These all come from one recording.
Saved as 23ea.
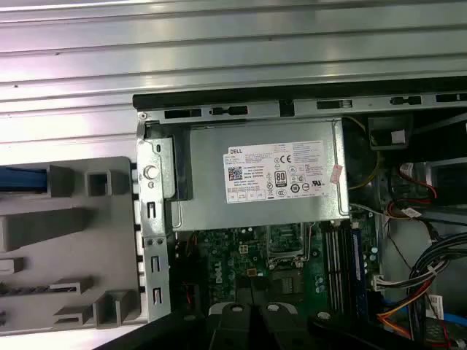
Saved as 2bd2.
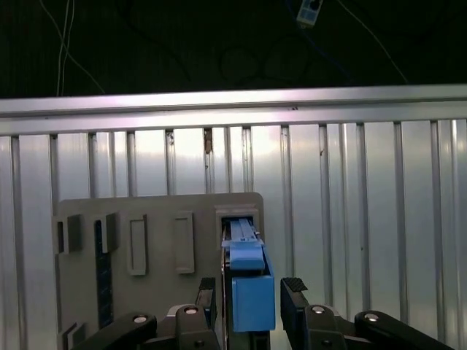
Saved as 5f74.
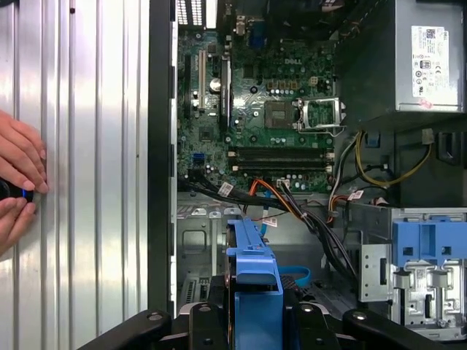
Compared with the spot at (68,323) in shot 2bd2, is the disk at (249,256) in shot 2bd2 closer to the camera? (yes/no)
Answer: Yes.
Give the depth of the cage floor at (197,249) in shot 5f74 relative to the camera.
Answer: Approximately 44.4 centimetres.
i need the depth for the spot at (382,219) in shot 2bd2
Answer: Approximately 30.4 centimetres.
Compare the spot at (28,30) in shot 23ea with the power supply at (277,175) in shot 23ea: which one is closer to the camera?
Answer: The power supply at (277,175) in shot 23ea.
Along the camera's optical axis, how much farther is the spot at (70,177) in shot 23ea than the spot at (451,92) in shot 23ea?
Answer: Approximately 14.7 centimetres.
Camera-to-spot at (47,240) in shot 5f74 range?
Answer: Approximately 43.2 centimetres.
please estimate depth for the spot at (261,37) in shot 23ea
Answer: Approximately 38.8 centimetres.
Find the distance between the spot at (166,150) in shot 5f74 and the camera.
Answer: Approximately 27.5 centimetres.
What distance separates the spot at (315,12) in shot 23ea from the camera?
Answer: Approximately 39.1 centimetres.
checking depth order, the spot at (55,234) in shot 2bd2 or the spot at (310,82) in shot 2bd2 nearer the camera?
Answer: The spot at (55,234) in shot 2bd2.
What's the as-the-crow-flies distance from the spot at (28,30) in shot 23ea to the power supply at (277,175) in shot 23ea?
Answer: Approximately 39.6 centimetres.
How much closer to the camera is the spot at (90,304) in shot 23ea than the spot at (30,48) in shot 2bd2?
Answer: 76.4 centimetres.
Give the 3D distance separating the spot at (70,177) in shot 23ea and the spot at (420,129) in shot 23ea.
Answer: Approximately 40.8 centimetres.
